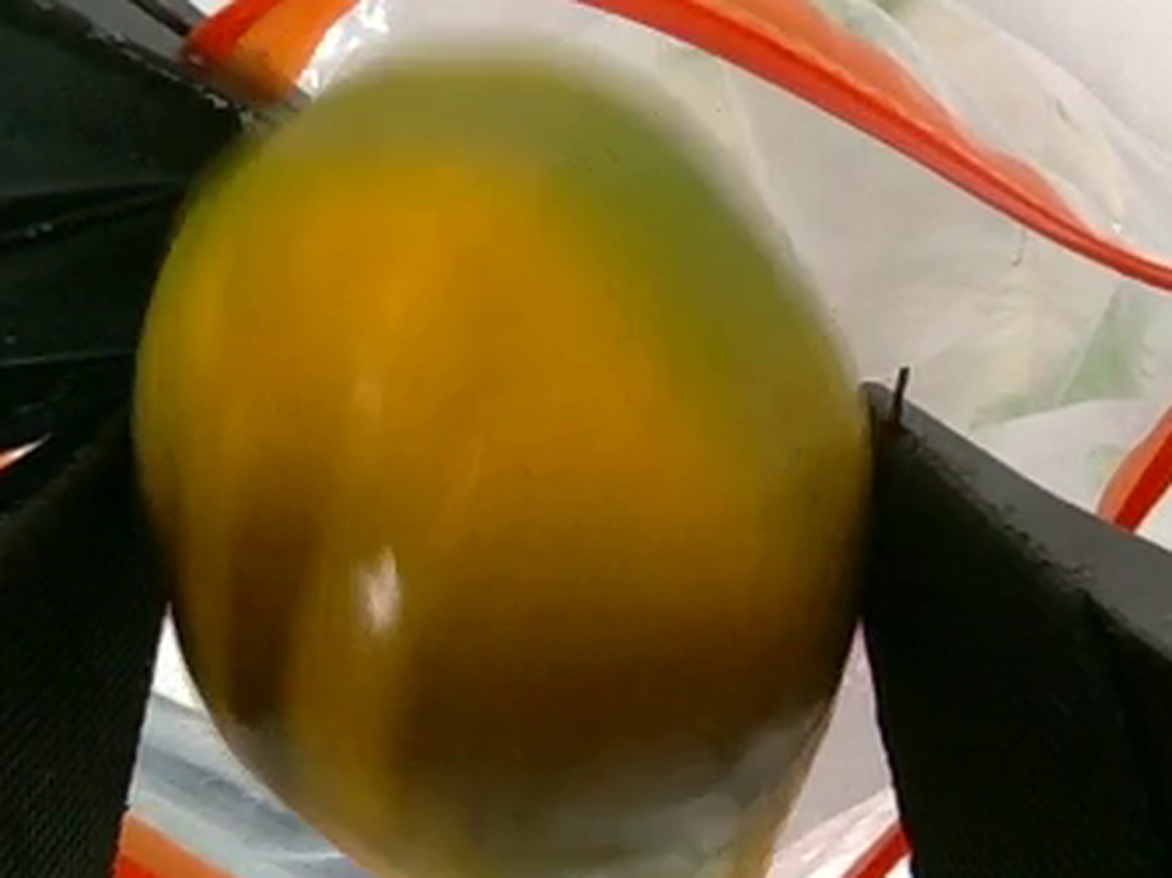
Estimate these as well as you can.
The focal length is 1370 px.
how wide the yellow fruit is in millimeters? No need to be exact. Say it as you would aloud.
Seventy-one millimetres

depth of the yellow fruit
(Unit: millimeters) No need to be exact. Say it as you would aloud.
One hundred fifteen millimetres

